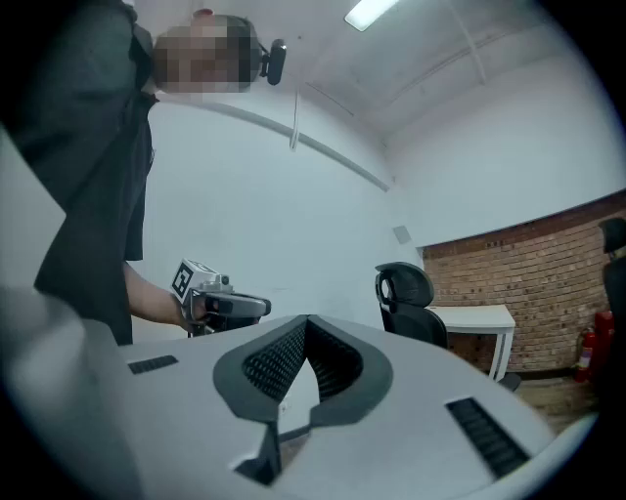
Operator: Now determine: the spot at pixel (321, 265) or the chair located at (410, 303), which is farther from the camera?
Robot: The spot at pixel (321, 265) is further.
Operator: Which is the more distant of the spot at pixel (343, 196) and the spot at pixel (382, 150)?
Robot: I'd go with the spot at pixel (382, 150).
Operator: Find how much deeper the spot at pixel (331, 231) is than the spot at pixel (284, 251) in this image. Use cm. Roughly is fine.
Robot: by 21 cm
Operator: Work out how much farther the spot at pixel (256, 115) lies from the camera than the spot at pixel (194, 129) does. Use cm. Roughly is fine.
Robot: The spot at pixel (256, 115) is 19 cm farther back.
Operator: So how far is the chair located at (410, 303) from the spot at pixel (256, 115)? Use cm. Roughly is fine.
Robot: Just about 140 cm.
